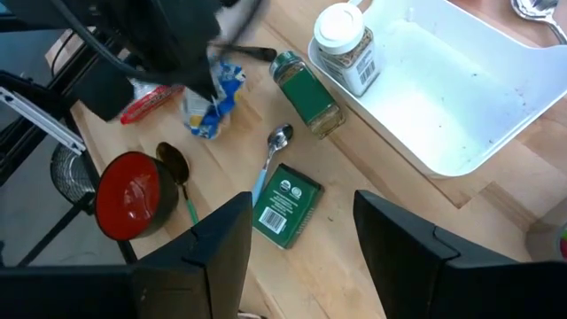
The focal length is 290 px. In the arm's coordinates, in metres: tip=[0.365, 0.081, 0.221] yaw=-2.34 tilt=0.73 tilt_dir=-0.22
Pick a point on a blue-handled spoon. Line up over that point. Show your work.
Blue-handled spoon: at (268, 164)
Where the gripper would land: (382, 221)
Error right in the image ≈ -0.128 m
Error up in the image ≈ 0.072 m
Image right, in the arm's axes = (cos(yaw), sin(yaw)) = (cos(-2.34), sin(-2.34)) = (-0.696, -0.718)
Image up, in the arm's axes = (-sin(yaw), cos(yaw)) = (0.718, -0.696)
Move = error right × image right + error up × image up = -0.128 × (-0.696, -0.718) + 0.072 × (0.718, -0.696) = (0.141, 0.042) m
Goal = tip + move = (0.365, 0.081) + (0.141, 0.042) = (0.506, 0.123) m
Length of the move = √(0.141² + 0.042²) = 0.147 m
Lined up before moving (within 0.02 m)? 0.147 ≥ 0.02, so no
